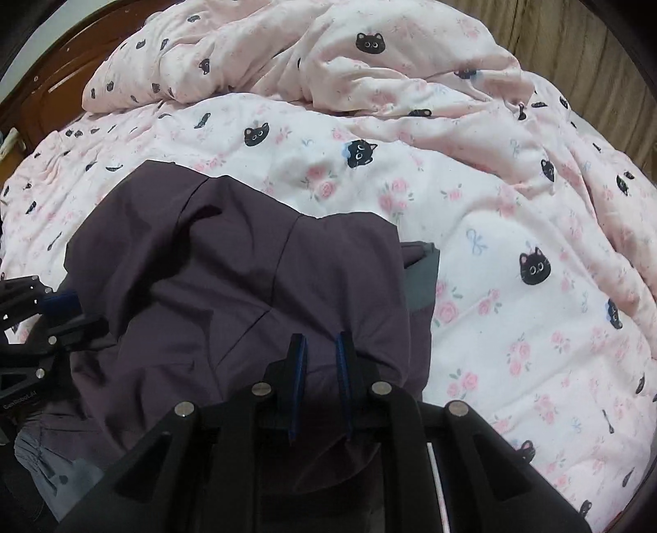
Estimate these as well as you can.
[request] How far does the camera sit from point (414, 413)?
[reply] ~63 millimetres
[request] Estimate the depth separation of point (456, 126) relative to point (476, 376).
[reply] ~53 millimetres
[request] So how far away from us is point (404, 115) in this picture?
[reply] ~203 millimetres
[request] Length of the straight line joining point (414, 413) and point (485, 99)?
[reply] ~296 millimetres
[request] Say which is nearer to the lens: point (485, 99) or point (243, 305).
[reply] point (243, 305)
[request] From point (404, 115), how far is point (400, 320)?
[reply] ~207 millimetres
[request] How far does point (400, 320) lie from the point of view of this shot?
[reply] ~109 millimetres
